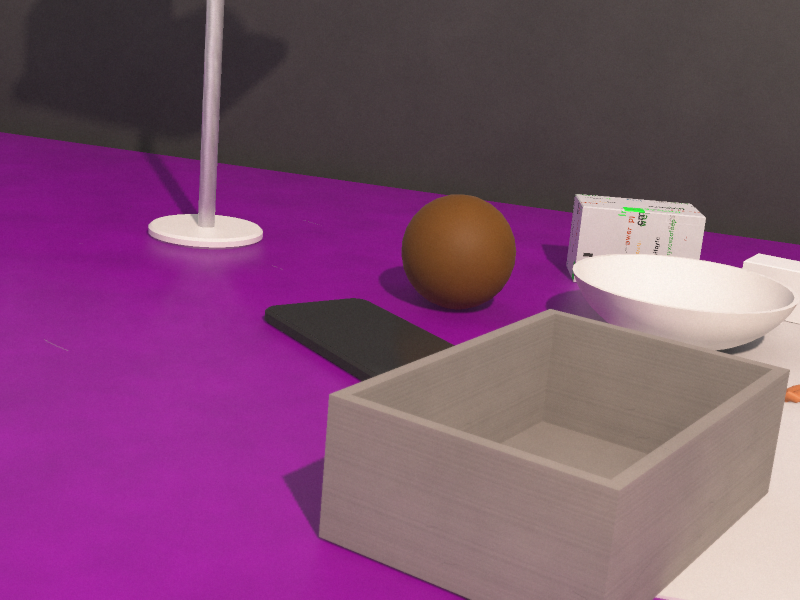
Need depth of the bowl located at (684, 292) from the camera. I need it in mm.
804

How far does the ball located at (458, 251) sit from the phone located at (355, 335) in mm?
97

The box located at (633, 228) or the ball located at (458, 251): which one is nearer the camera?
ball

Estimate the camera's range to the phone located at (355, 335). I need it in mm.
682

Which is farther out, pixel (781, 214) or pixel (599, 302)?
pixel (781, 214)

